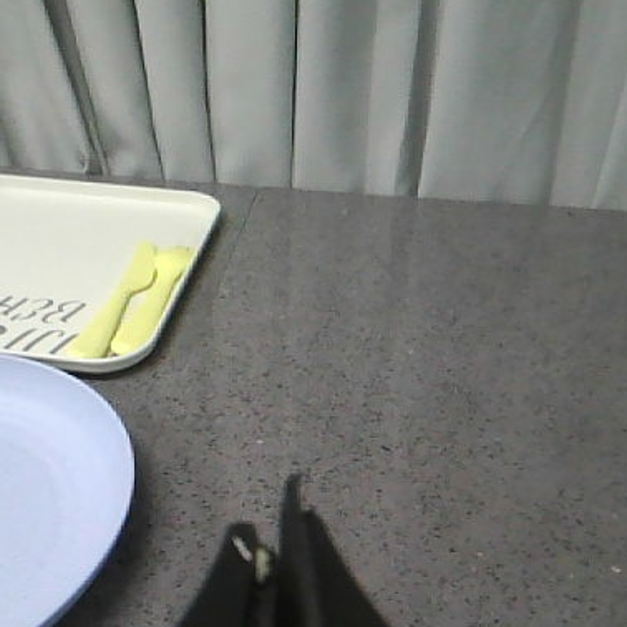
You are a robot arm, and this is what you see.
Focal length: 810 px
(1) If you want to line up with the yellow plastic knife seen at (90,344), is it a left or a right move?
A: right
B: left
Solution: B
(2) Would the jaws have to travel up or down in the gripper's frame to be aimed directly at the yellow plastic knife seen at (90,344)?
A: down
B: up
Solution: A
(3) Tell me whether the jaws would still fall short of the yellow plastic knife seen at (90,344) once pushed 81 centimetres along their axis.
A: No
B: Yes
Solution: A
